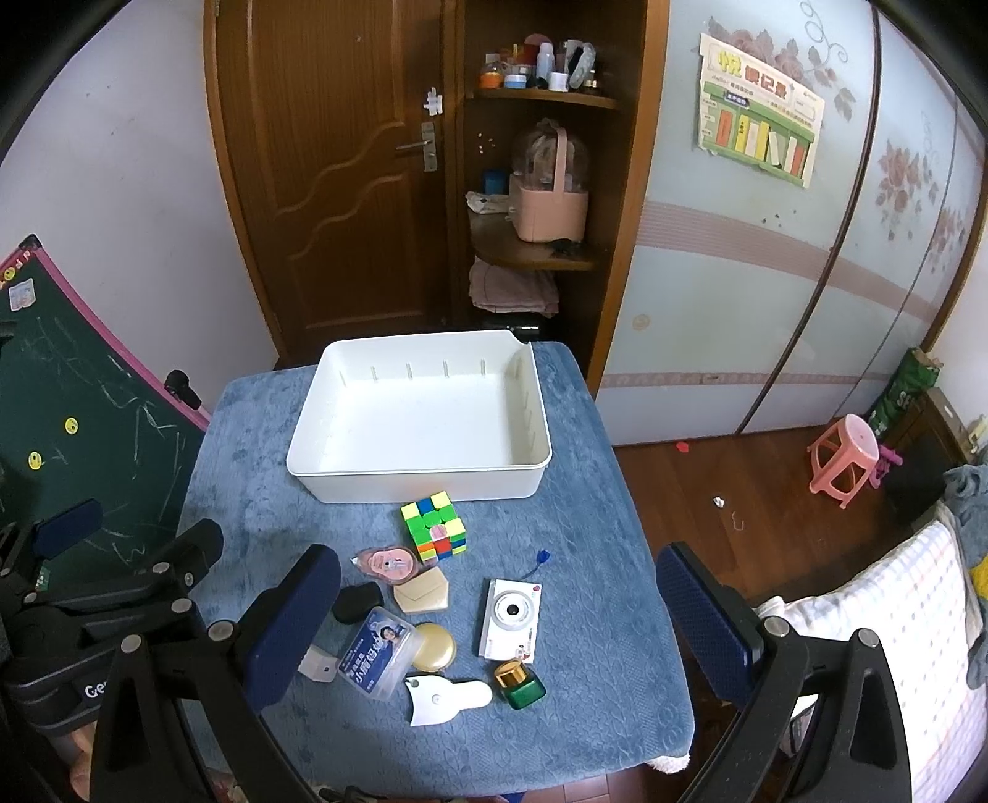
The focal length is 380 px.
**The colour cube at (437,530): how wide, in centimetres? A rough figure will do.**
I'd put it at 5 cm.

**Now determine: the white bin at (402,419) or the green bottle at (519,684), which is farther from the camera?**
The white bin is deeper.

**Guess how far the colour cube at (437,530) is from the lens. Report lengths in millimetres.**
385 mm, roughly.

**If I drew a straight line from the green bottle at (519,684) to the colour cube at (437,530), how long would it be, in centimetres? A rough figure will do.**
Close to 18 cm.

